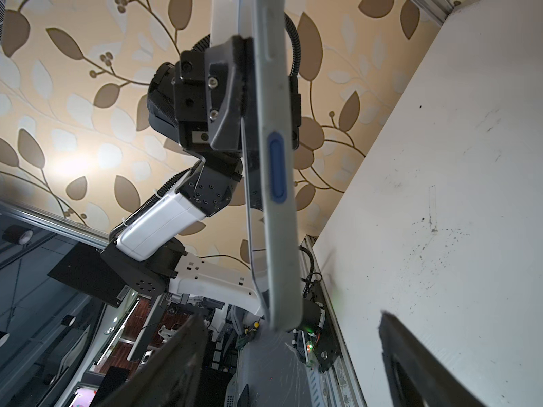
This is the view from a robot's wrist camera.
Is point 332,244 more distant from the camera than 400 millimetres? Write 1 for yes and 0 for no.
1
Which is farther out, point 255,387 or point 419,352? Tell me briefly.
point 255,387
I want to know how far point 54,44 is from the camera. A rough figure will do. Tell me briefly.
About 597 millimetres.
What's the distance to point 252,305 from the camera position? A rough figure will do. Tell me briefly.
Depth: 490 millimetres.
